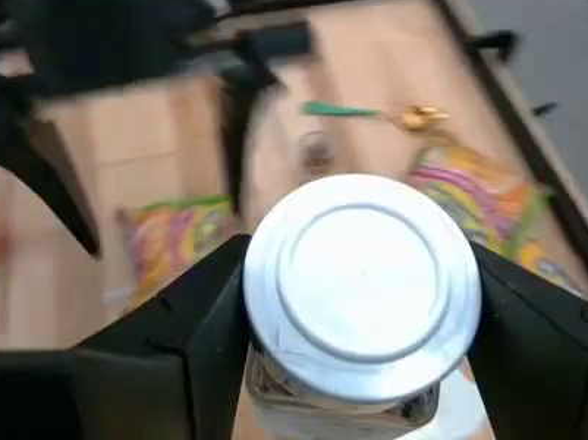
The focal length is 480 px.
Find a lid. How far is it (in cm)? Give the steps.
Pixel: (361, 279)
Opposite edges: (362, 175), (362, 402)
Size in the image = 402 - 175 = 227 px
True size ≈ 4.4 cm
Distance = focal length * true size / size in the image = 480 * 4.4 / 227 = 9.3 cm
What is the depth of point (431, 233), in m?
0.094
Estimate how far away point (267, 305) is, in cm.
8.6
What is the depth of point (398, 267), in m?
0.090
